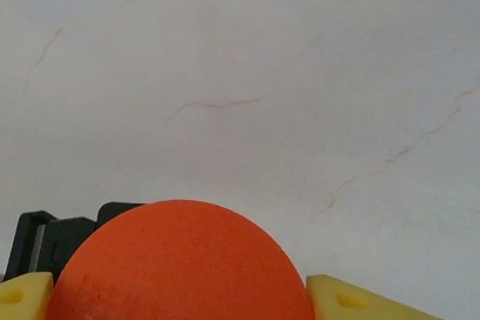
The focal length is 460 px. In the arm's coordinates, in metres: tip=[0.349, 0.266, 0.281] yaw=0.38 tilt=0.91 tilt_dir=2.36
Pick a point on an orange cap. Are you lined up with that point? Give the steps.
Orange cap: pixel (181, 311)
Where the gripper would land if lowered vertically: (181, 302)
Gap right in the image: about 0.006 m
Gap up in the image: about -0.001 m
Image right, in the arm's axes = (cos(yaw), sin(yaw)) = (cos(0.38), sin(0.38)) = (0.929, 0.371)
Image up, in the arm's axes = (-sin(yaw), cos(yaw)) = (-0.371, 0.929)
Move = gap right * image right + gap up * image up = 0.006 * (0.929, 0.371) + (-0.001) * (-0.371, 0.929) = (0.006, 0.001) m
Target = tip + move = (0.349, 0.266) + (0.006, 0.001) = (0.355, 0.267) m
Distance to move = sqrt(0.006^2 + 0.001^2) = 0.006 m
Lined up (within 0.02 m)? 0.006 < 0.02, so yes
